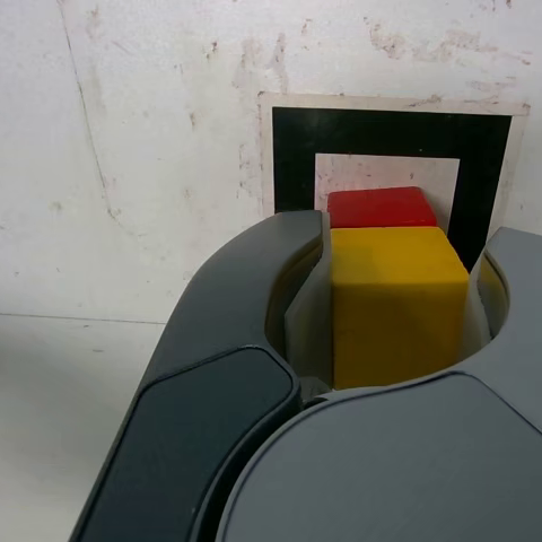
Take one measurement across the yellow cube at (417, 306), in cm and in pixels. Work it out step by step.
Real span ~ 3.3 cm
Edges: (333, 308), (463, 305)
Span in the image = sqrt((463 - 333)**2 + (308 - 305)**2) = 130 px
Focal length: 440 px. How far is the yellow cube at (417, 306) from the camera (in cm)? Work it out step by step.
Depth = focal length * real span / span in the image = 440 * 3.3 / 130 = 11.2 cm
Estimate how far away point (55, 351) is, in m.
0.245
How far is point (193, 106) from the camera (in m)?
0.177
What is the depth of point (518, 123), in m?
0.172
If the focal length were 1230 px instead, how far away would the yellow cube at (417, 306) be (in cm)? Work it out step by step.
Depth = focal length * real span / span in the image = 1230 * 3.3 / 130 = 31.2 cm
